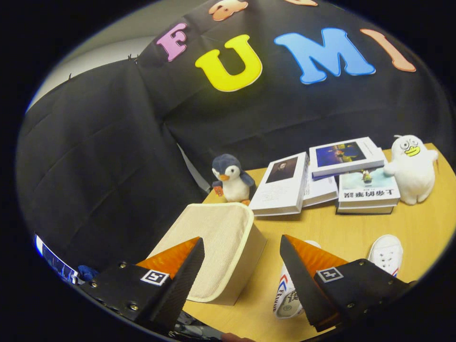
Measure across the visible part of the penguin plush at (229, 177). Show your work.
Actual size ≈ 14.2 cm
Opposite edges: (215, 175), (254, 182)
Apparent size = √((254 − 215)² + (182 − 175)²) = 40 px
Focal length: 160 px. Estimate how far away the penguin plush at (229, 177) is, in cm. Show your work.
Distance from the camera = focal length × actual size / apparent size = 160 × 14.2 / 40 = 56.8 cm
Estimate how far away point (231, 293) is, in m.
0.246
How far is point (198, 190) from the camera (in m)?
1.242
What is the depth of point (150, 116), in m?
0.925
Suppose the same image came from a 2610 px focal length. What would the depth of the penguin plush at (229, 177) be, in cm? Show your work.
Distance from the camera = focal length × actual size / apparent size = 2610 × 14.2 / 40 = 926.5 cm
